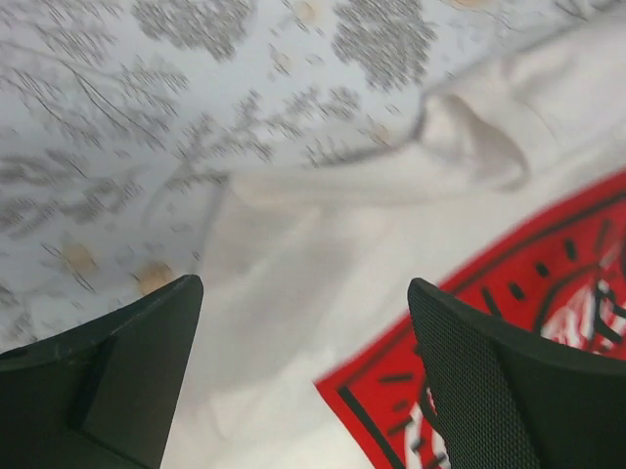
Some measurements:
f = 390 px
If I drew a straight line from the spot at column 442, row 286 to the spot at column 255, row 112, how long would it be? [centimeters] 16.0 centimeters
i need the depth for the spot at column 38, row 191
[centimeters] 17.5 centimeters
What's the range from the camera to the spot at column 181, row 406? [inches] 8.7 inches
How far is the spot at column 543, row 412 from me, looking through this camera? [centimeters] 6.4 centimeters
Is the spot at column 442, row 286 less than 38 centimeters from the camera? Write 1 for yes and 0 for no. 1
